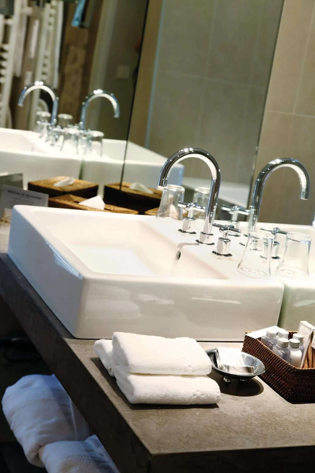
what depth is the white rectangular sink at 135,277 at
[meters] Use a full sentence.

Along the camera's viewing axis, the white rectangular sink at 135,277 is 1.50 metres out.

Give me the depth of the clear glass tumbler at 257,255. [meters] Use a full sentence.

The range from the camera to the clear glass tumbler at 257,255 is 1.70 metres.

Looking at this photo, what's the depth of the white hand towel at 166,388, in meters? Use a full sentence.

The distance from the camera to the white hand towel at 166,388 is 1.33 metres.

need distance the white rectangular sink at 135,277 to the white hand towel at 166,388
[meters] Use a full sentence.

The white rectangular sink at 135,277 and the white hand towel at 166,388 are 0.24 metres apart.

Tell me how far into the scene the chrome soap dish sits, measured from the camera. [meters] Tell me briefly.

The depth of the chrome soap dish is 1.44 metres.

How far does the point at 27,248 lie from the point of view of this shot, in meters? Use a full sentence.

Measured from the camera, the point at 27,248 is 1.75 metres away.

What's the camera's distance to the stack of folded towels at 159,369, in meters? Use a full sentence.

The estimated depth of the stack of folded towels at 159,369 from the camera is 1.35 metres.

